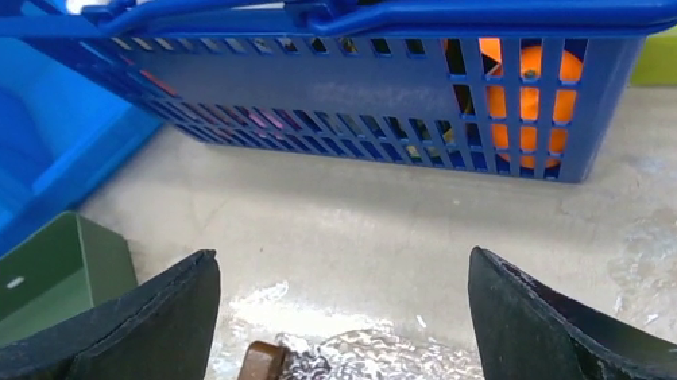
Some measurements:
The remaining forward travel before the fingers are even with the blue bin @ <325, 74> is 14 centimetres.
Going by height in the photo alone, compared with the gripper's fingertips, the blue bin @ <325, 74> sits higher.
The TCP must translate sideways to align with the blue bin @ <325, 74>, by 1 centimetre to the left.
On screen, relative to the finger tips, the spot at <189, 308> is lower.
